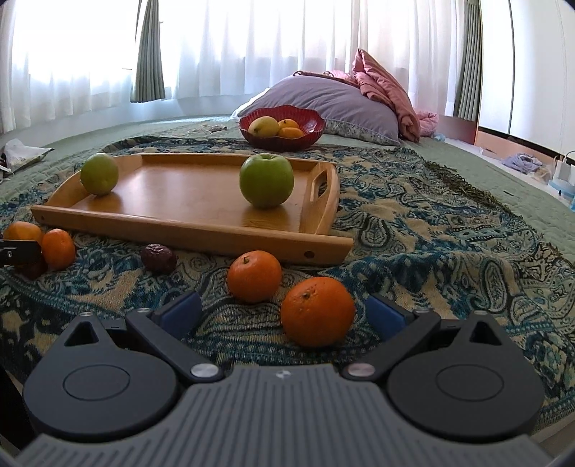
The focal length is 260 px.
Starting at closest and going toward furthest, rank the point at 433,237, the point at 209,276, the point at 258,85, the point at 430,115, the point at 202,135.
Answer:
the point at 209,276, the point at 433,237, the point at 202,135, the point at 430,115, the point at 258,85

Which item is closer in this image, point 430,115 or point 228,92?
point 430,115

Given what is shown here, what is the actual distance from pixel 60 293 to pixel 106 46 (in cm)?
179.9

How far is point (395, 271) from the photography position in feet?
0.587

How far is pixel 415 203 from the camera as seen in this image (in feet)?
1.073

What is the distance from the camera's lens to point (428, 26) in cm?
120.4

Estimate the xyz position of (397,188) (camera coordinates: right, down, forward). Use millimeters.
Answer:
(167, -59, 368)

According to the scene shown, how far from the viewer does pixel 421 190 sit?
0.370 metres

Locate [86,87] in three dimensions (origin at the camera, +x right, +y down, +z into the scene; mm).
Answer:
(-1119, -802, 1051)

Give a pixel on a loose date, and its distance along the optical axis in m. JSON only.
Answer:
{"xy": [158, 258], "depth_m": 0.181}

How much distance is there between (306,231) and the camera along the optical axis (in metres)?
0.228

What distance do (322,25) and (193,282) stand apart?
1792mm

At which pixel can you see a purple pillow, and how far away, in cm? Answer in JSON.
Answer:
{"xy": [323, 104], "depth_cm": 94.8}

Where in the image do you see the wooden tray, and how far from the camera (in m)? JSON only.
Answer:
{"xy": [180, 230], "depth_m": 0.205}

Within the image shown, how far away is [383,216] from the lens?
28.4cm

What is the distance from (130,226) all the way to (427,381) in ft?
0.778

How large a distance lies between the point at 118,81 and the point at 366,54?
151.7 centimetres

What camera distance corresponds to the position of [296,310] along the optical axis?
131mm

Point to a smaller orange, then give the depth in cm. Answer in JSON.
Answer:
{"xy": [254, 276], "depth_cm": 16.3}

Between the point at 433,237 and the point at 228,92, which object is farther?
the point at 228,92

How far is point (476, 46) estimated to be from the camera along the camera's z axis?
1108mm

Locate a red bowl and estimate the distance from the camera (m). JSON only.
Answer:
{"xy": [282, 138], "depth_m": 0.579}
